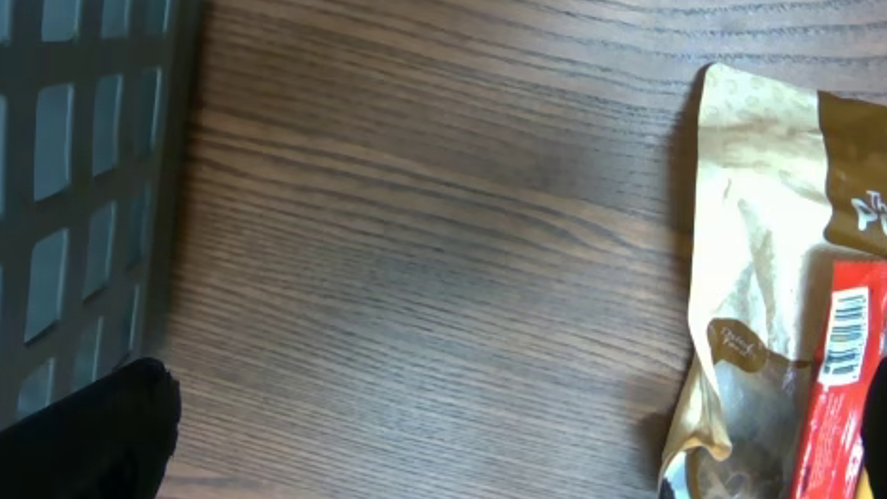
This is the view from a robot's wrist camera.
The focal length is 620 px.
<question>Robot, is the packet at <842, 178> under 4.5 in from your finger tips? (Y/N)</question>
<answer>N</answer>
